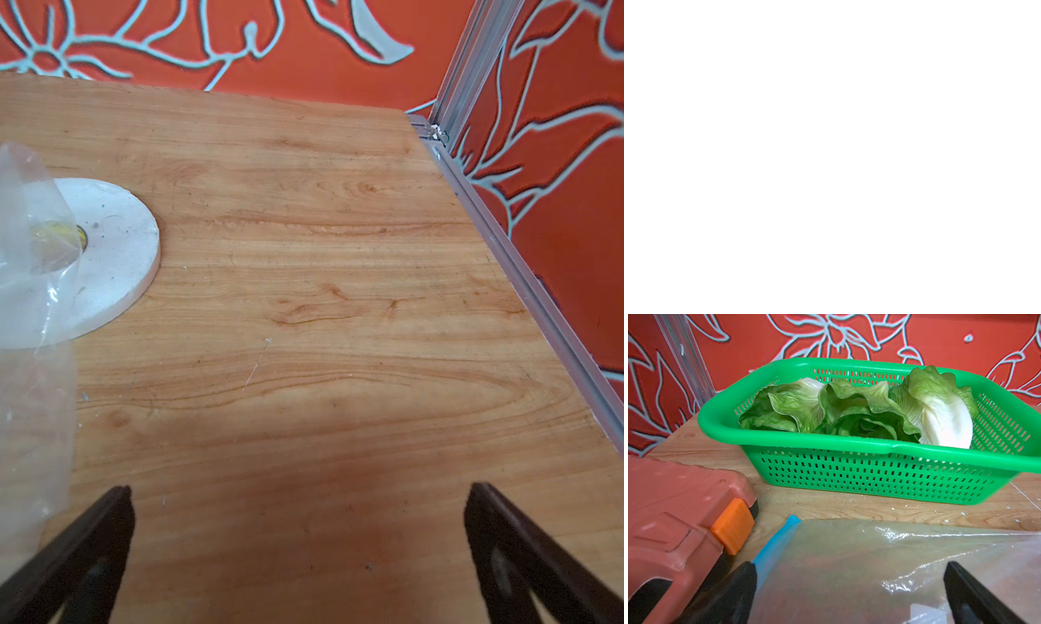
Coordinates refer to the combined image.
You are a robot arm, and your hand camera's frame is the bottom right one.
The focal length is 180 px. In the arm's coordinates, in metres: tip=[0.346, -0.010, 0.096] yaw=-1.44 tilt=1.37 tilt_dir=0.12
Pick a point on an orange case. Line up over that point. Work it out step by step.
Orange case: pixel (643, 507)
Spot straight below the gripper: (850, 620)
Gap right in the picture ≈ -0.167 m
Gap up in the picture ≈ 0.054 m
Picture right, in the arm's axes = (cos(yaw), sin(yaw)) = (cos(-1.44), sin(-1.44)) = (0.130, -0.991)
Picture up, in the arm's axes = (-sin(yaw), cos(yaw)) = (0.991, 0.130)
Move = gap right * picture right + gap up * picture up = -0.167 * (0.130, -0.991) + 0.054 * (0.991, 0.130) = (0.032, 0.173) m
Goal = tip + move = (0.346, -0.010) + (0.032, 0.173) = (0.378, 0.163) m
Distance to move = sqrt(0.032^2 + 0.173^2) = 0.176 m
Lined up already (within 0.02 m)? 0.176 >= 0.02, so no
